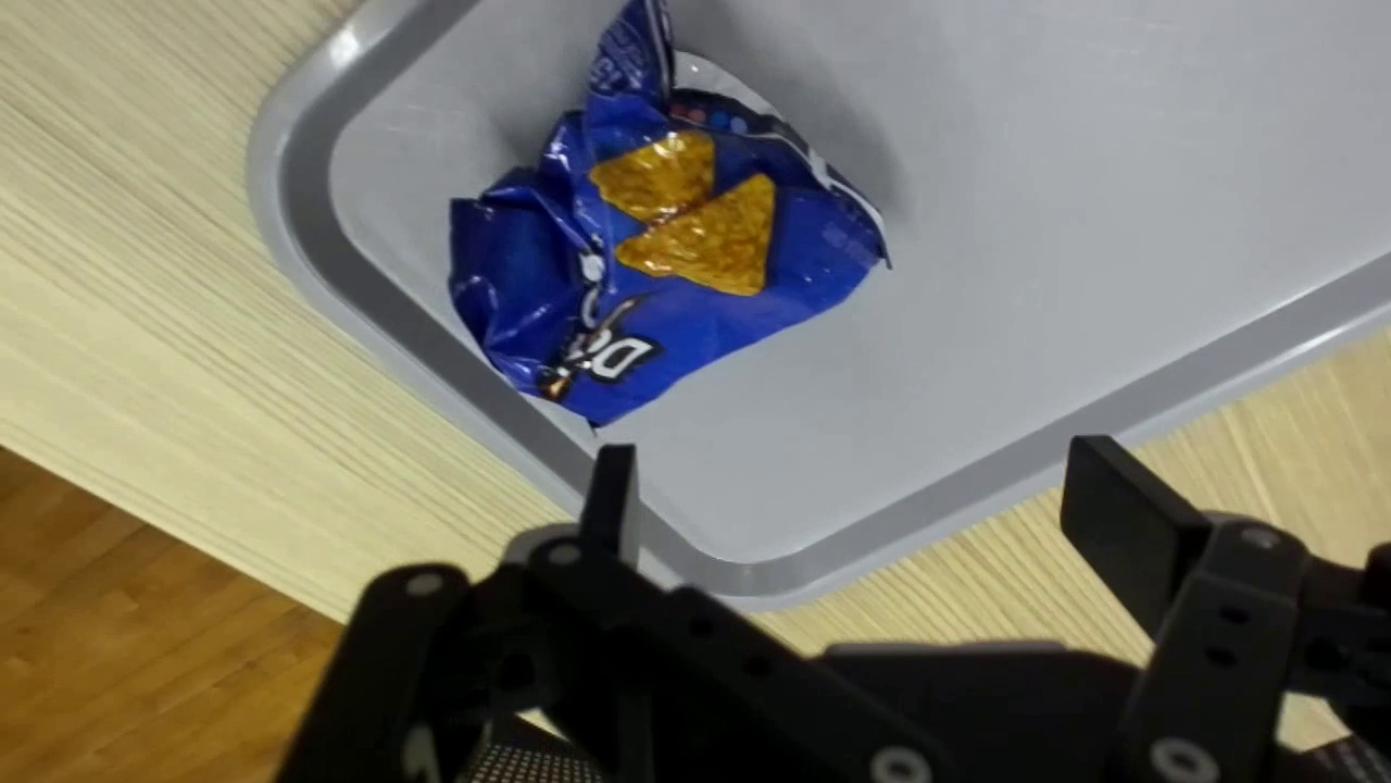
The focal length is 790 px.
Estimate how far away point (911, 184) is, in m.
0.277
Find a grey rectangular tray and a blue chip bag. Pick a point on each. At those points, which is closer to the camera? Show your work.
Grey rectangular tray: pixel (1113, 153), depth ≈ 27.4 cm
Blue chip bag: pixel (683, 235), depth ≈ 22.1 cm
Depths: 22.1 < 27.4
Closer to the camera: blue chip bag
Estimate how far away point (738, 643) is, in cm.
8.7
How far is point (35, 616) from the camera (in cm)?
151.4
